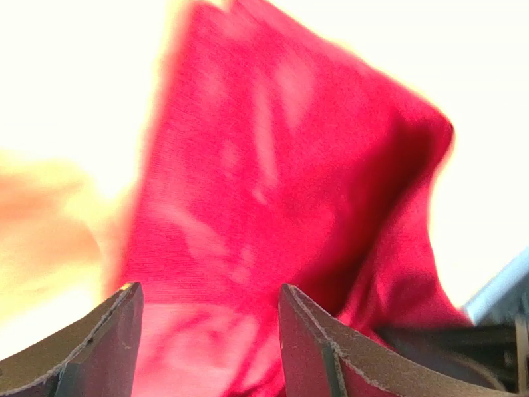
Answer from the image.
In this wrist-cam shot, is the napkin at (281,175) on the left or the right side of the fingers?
right
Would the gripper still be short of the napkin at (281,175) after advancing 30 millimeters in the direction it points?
yes
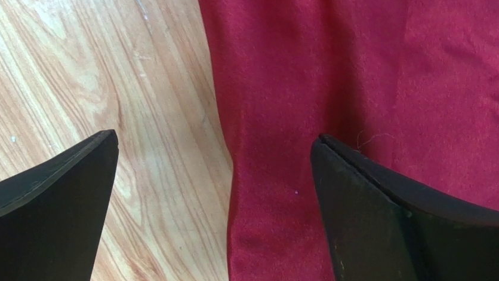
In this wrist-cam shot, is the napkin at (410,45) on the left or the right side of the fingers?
right
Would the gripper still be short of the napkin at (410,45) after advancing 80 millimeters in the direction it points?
no
